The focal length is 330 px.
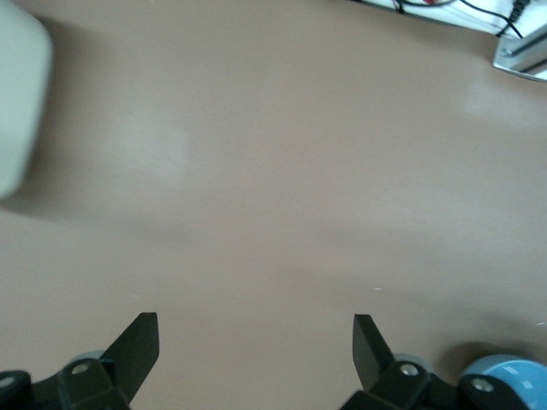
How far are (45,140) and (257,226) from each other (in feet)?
1.033

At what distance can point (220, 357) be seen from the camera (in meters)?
0.467

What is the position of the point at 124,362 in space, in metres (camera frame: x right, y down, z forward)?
(-0.055, 0.056, 0.119)

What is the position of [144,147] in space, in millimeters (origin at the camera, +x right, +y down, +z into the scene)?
(-180, -84, 452)

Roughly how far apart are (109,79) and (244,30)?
0.641ft

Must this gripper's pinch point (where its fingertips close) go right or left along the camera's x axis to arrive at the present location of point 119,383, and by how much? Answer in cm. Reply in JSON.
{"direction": "left", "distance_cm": 4.5}

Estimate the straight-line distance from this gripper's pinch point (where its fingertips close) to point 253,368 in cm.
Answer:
34.6

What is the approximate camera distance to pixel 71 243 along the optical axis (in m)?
0.459

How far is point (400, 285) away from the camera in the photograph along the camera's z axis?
0.462 meters

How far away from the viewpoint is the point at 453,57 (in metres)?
0.447

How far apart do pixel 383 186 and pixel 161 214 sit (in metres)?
0.308

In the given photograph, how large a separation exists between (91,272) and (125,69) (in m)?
0.285

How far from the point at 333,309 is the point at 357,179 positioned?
18.4 cm

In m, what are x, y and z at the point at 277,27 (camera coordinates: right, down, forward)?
(0.002, -0.245, 0.445)

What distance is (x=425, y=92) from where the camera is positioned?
449mm

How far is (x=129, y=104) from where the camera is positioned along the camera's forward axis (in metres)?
0.449

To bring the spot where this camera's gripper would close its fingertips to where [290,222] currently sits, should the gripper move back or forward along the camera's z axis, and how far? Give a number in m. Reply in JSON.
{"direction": "forward", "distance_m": 0.293}

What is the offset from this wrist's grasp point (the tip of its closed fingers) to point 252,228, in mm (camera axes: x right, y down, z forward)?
(-22, -35, 294)

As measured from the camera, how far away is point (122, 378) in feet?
0.389

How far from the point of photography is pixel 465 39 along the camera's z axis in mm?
446

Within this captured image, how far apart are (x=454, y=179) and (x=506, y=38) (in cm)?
19.8

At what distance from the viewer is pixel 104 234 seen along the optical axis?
1.503 ft
